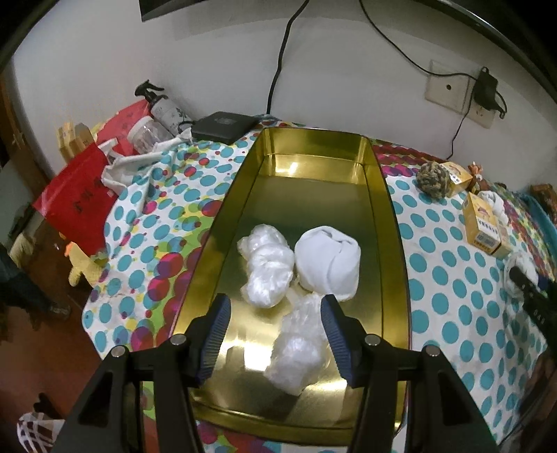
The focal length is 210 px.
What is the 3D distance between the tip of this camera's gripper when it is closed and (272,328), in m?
0.053

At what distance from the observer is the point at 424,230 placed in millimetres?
222

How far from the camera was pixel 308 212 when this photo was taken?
0.796ft

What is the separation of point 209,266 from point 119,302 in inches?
5.16

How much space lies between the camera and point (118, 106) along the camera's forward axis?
0.423m

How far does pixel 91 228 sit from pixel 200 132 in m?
0.275

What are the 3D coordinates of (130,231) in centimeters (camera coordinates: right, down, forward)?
(-20.0, -1.3, 24.8)

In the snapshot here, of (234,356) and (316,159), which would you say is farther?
(316,159)

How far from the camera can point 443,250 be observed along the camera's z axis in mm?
202

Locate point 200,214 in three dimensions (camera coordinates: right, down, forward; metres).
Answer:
(-0.093, -0.033, 0.255)

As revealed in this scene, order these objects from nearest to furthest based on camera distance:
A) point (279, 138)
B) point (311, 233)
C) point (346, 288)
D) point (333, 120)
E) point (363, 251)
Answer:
point (346, 288) < point (311, 233) < point (363, 251) < point (279, 138) < point (333, 120)

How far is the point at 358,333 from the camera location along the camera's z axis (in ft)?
0.264

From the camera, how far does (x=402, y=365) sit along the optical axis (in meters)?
0.062

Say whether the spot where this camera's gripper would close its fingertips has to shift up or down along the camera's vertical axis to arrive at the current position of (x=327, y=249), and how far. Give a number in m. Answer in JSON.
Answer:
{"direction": "up", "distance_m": 0.029}

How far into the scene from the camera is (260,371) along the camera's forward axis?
0.147 m

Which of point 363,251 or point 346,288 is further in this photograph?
point 363,251

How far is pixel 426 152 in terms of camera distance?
338 mm

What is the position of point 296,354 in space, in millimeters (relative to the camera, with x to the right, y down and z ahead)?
(14, 73, 123)

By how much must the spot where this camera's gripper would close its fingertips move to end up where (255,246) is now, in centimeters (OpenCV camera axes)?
(-1.6, -3.0, 4.7)

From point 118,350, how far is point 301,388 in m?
0.107

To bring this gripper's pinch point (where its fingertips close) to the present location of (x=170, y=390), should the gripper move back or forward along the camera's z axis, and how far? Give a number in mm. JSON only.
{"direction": "back", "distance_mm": 82}

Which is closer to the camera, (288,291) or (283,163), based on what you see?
(288,291)

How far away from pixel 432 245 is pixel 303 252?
0.576 ft

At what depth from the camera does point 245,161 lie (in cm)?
22.6

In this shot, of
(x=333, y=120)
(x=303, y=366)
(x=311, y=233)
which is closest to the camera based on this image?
(x=303, y=366)

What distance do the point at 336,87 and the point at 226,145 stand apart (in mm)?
234

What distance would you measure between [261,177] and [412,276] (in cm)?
22.5
